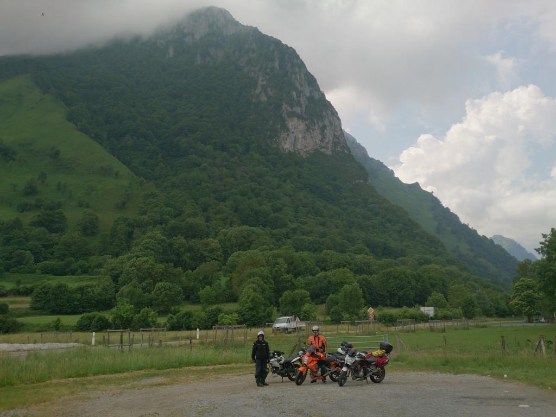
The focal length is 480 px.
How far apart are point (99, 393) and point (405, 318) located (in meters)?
65.9

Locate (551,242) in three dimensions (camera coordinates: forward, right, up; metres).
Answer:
(45.88, 26.12, -3.24)

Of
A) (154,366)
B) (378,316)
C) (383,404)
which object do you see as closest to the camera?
(383,404)

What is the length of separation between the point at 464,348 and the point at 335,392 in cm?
1583

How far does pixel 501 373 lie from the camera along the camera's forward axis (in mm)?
16172

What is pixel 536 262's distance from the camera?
46625 mm

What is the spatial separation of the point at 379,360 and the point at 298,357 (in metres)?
2.67

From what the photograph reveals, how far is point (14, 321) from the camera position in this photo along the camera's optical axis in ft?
196

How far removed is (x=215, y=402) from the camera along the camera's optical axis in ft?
39.5

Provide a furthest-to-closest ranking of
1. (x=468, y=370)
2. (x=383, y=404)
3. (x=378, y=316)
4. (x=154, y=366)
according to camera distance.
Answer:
(x=378, y=316)
(x=154, y=366)
(x=468, y=370)
(x=383, y=404)

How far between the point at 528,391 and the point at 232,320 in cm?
4711

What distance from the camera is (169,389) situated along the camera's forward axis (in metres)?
15.0

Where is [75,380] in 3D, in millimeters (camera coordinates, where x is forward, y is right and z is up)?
(17469, -7358, -6252)

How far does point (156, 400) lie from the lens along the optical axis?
12.7 metres

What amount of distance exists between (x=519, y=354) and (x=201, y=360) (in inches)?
545

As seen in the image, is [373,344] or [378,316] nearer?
[373,344]

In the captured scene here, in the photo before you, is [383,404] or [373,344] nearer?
[383,404]

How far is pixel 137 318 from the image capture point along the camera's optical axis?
5553 cm

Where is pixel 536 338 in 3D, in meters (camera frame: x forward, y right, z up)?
(35.34, 19.04, -9.57)

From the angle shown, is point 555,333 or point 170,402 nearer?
point 170,402

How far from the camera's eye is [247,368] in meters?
21.4

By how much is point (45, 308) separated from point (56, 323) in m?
20.2

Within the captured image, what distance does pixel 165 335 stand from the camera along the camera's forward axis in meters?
42.6
